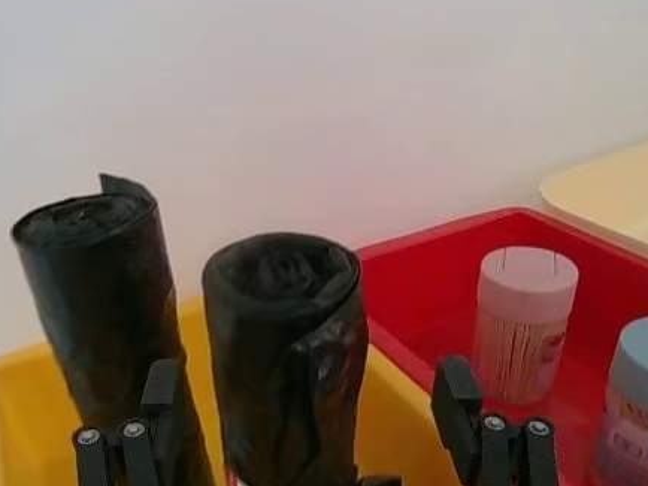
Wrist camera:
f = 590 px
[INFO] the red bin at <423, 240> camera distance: 38.4cm.
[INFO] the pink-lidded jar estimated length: 8.9cm.
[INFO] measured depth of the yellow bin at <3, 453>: 24.9cm.
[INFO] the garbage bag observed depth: 14.0cm.
